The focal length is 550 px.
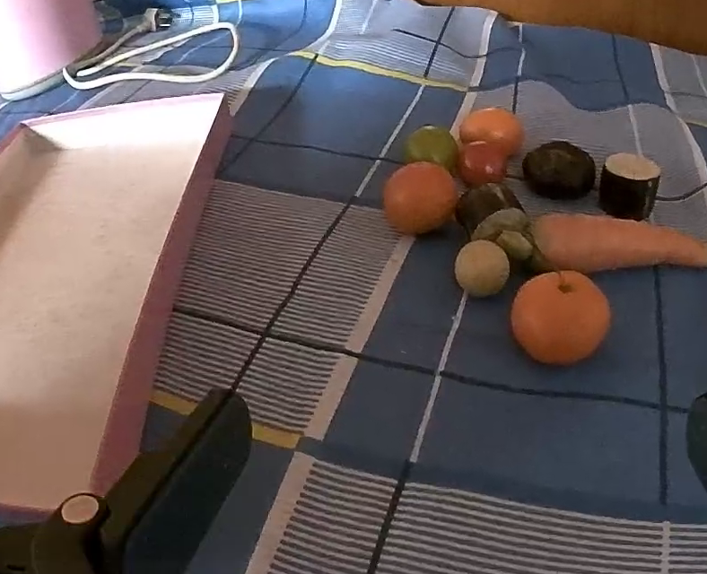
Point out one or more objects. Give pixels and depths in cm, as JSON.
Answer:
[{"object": "carrot", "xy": [624, 244], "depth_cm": 24.1}, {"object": "small tomato", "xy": [482, 163], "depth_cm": 30.3}]

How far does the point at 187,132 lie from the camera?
0.366 metres

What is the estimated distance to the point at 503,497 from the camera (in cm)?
17.7

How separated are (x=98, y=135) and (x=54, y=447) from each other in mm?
262

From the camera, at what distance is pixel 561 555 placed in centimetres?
15.8

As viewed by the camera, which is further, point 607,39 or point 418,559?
point 607,39

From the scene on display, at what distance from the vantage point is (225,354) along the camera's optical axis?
237 millimetres

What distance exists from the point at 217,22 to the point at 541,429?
20.85 inches

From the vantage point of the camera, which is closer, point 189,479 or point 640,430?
point 189,479

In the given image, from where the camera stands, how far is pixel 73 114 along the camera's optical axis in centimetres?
38.2

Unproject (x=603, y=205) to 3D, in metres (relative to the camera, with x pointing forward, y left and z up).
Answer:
(0.286, -0.140, 0.045)

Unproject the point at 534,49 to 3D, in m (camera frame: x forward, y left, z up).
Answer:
(0.439, -0.156, 0.212)

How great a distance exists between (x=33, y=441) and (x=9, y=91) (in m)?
0.475

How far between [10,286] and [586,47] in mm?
488

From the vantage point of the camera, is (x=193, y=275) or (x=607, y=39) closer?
(x=193, y=275)

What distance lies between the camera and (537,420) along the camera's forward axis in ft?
0.648

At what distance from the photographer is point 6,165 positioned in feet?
1.137

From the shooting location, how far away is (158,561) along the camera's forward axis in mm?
76
